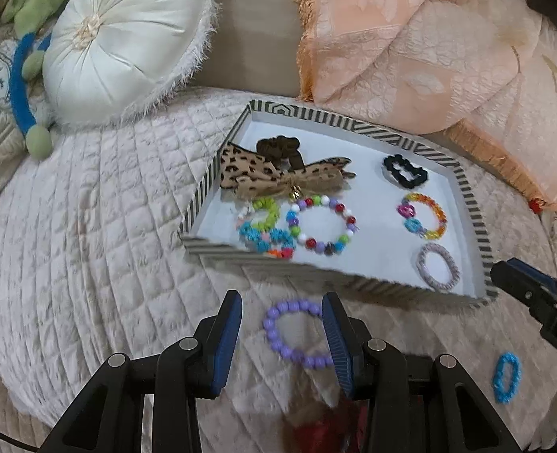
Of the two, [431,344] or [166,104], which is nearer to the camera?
[431,344]

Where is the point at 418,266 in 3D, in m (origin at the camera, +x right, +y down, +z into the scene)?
(0.149, 0.040, 0.229)

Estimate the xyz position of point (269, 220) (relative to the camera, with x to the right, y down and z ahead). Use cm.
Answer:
(-0.8, -0.5, 23.2)

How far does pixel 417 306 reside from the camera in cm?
20.7

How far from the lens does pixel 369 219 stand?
10.12 inches

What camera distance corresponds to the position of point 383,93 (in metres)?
0.353

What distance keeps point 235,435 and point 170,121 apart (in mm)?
404

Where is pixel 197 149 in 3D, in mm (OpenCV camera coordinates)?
(-107, -103, 303)

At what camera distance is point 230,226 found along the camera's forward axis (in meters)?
0.236

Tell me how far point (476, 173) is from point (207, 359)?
0.531 m

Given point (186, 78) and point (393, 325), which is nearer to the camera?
point (393, 325)

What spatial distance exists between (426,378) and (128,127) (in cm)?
44.8

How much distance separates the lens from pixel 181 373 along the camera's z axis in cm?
6.0

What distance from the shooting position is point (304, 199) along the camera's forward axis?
257 mm

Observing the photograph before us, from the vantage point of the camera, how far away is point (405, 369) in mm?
60

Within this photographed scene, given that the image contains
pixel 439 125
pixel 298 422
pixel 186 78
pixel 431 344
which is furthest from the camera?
pixel 439 125

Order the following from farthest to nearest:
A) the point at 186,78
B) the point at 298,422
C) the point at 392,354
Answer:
1. the point at 186,78
2. the point at 298,422
3. the point at 392,354

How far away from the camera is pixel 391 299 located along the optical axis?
8.26 inches

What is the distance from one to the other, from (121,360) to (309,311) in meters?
0.157

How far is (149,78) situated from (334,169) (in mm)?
304

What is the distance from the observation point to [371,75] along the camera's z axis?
34.6 cm

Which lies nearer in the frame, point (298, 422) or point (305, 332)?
point (298, 422)

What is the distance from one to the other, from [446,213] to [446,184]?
6.8 centimetres
